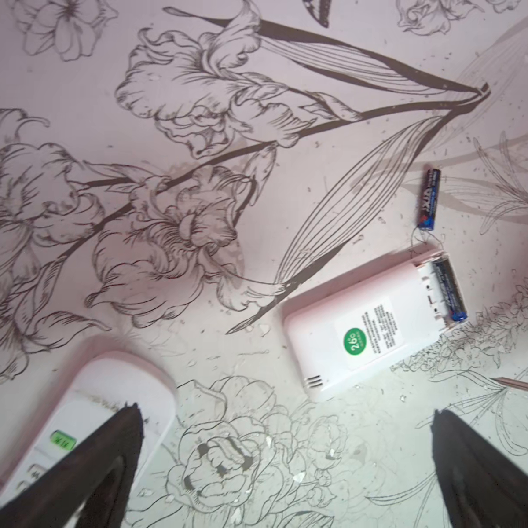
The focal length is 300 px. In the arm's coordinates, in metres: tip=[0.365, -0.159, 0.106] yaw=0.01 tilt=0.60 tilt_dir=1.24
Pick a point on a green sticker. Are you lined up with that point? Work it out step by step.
Green sticker: pixel (355, 338)
Spot straight below the gripper: (247, 359)
Error right in the picture: about 0.066 m
Error up in the picture: about 0.013 m
Picture right, in the arm's axes = (cos(yaw), sin(yaw)) = (cos(0.01), sin(0.01)) = (1.000, 0.010)
Picture up, in the arm's axes = (-sin(yaw), cos(yaw)) = (-0.010, 1.000)
Move = error right * picture right + error up * picture up = 0.066 * (1.000, 0.010) + 0.013 * (-0.010, 1.000) = (0.066, 0.014) m
Goal = tip + move = (0.365, -0.159) + (0.066, 0.014) = (0.431, -0.145) m
Length of the move = sqrt(0.066^2 + 0.014^2) = 0.067 m
Lined up (within 0.02 m)? 0.067 >= 0.02, so no
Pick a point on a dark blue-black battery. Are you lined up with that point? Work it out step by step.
Dark blue-black battery: pixel (431, 180)
Spot straight below the gripper: (247, 359)
Error right in the picture: about 0.133 m
Error up in the picture: about 0.117 m
Picture right, in the arm's axes = (cos(yaw), sin(yaw)) = (cos(0.01), sin(0.01)) = (1.000, 0.010)
Picture up, in the arm's axes = (-sin(yaw), cos(yaw)) = (-0.010, 1.000)
Move = error right * picture right + error up * picture up = 0.133 * (1.000, 0.010) + 0.117 * (-0.010, 1.000) = (0.132, 0.118) m
Goal = tip + move = (0.365, -0.159) + (0.132, 0.118) = (0.497, -0.041) m
Length of the move = sqrt(0.132^2 + 0.118^2) = 0.177 m
Lined up (within 0.02 m)? 0.177 >= 0.02, so no
